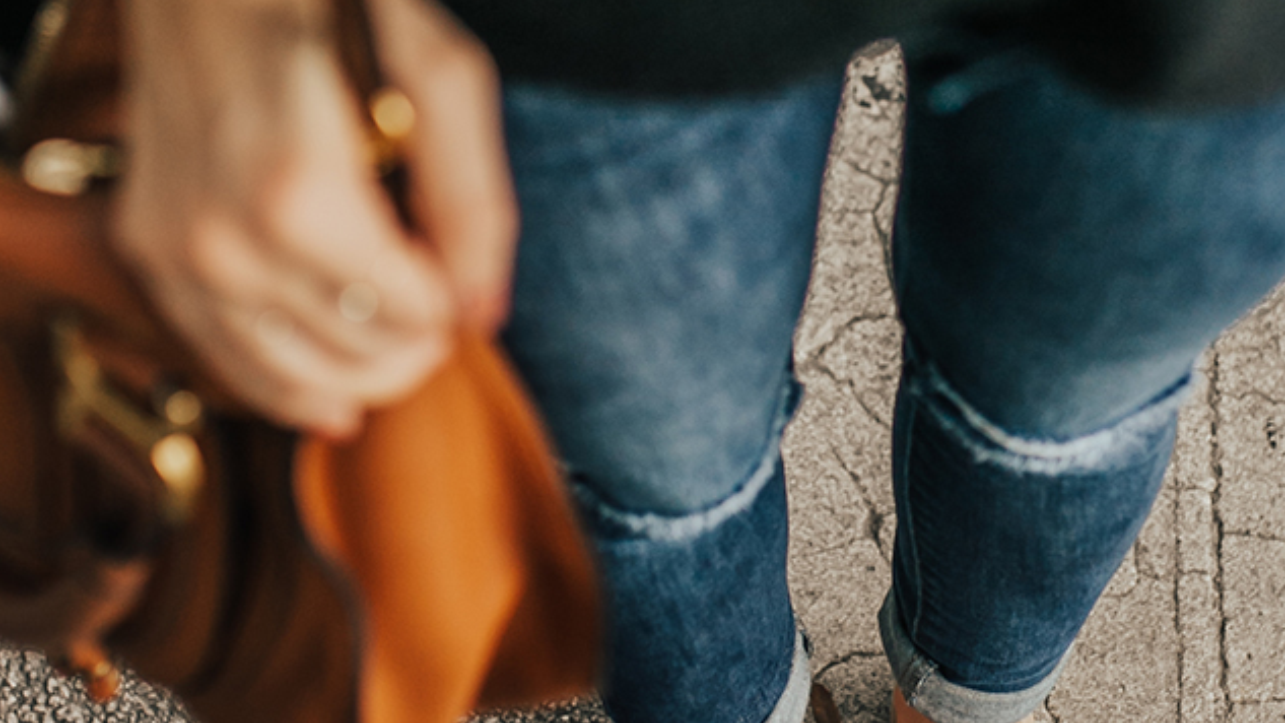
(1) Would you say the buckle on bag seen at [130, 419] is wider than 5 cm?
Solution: No.
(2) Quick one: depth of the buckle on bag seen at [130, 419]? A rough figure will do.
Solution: Along the camera's viewing axis, the buckle on bag seen at [130, 419] is 63 cm out.
